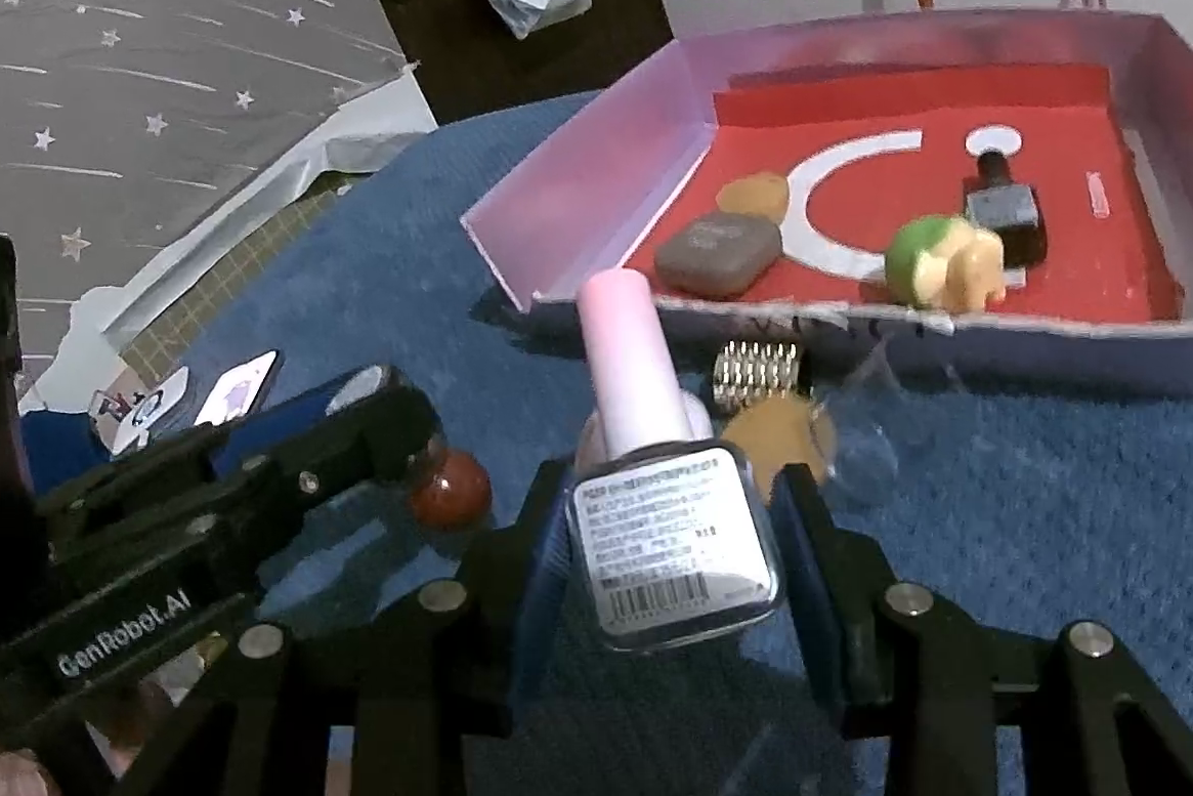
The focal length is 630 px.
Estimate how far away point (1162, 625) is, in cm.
11.4
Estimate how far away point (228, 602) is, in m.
0.080
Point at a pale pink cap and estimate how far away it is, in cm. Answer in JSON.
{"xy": [633, 375], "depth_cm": 12.0}
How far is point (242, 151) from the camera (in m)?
0.657
